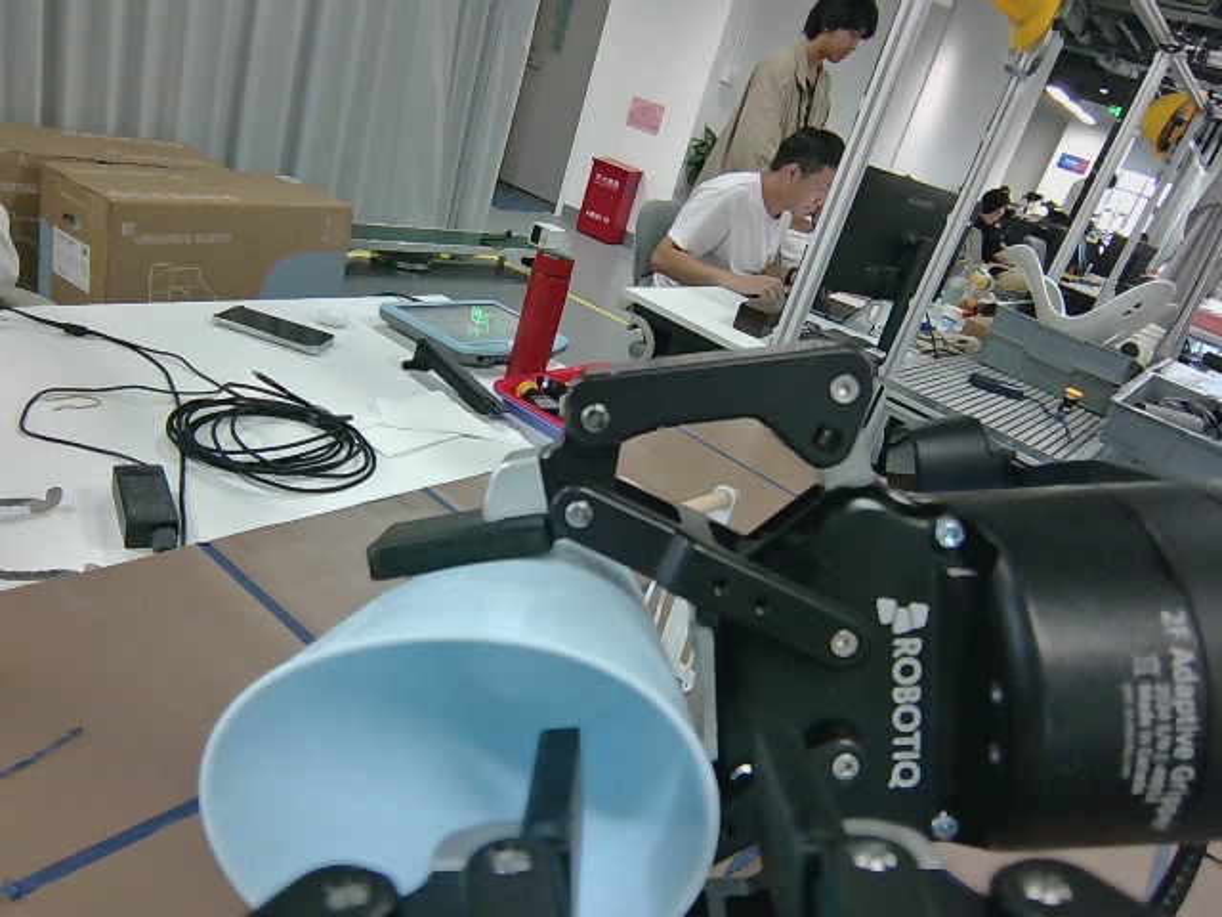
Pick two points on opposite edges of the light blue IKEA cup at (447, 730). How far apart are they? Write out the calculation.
Real size ≈ 8.2 cm
Opposite edges: (214, 730), (694, 730)
Apparent size = 694 − 214 = 480 px
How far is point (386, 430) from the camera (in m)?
1.176
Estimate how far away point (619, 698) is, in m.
0.183
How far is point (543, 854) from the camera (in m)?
0.112
